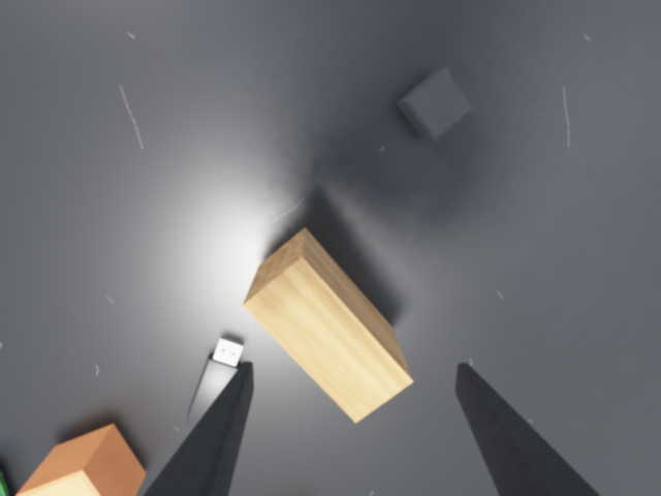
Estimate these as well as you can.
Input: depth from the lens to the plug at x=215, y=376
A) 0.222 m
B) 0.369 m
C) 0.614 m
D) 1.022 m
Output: A)
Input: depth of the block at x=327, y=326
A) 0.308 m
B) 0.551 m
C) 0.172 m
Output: C)
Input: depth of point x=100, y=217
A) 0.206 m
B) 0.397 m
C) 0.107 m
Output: A)
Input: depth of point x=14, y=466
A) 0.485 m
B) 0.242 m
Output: B)
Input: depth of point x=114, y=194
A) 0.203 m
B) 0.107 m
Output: A)
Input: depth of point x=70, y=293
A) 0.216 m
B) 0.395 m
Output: A)
